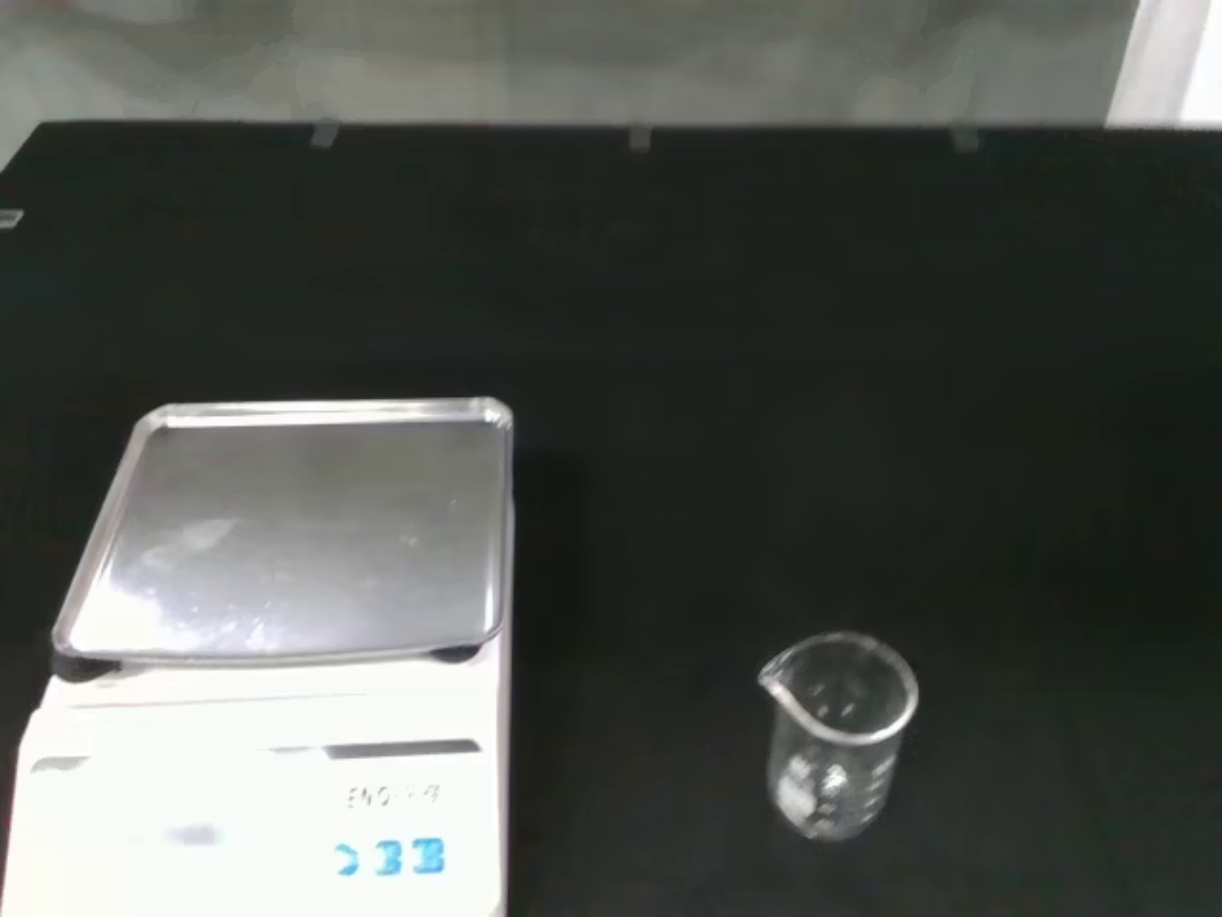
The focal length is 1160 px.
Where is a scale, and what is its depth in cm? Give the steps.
Pixel: (270, 730)
Opposite edges: (58, 658), (508, 658)
Apparent size = 508 - 58 = 450 px
Actual size ~ 18.1 cm
Depth = focal length * actual size / apparent size = 1160 * 18.1 / 450 = 46.7 cm
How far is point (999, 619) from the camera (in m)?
0.582
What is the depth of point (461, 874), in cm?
44.6
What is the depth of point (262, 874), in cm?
44.3
